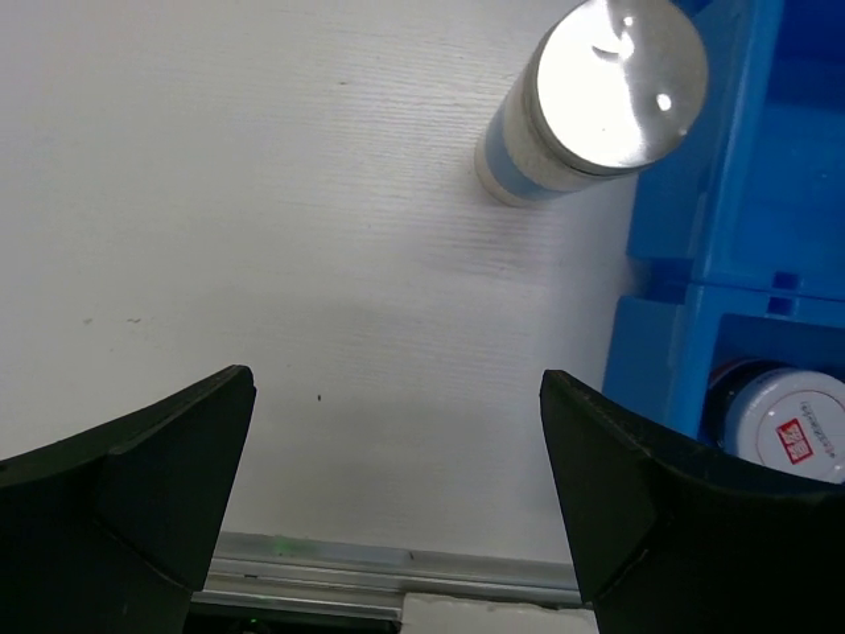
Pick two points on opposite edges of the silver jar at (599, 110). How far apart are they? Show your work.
Physical span ≈ 5.5 cm
Edge pixels: (527, 65), (667, 153)
Span in pixels = √((667 − 527)² + (153 − 65)²) = 165 px
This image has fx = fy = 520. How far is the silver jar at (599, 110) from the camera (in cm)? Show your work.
Depth = focal length × physical span / span in pixels = 520 × 5.5 / 165 = 17.3 cm
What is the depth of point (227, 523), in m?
0.35
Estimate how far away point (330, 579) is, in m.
0.36
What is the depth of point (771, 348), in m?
0.33
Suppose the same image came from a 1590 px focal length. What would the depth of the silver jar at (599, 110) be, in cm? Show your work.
Depth = focal length × physical span / span in pixels = 1590 × 5.5 / 165 = 53.0 cm
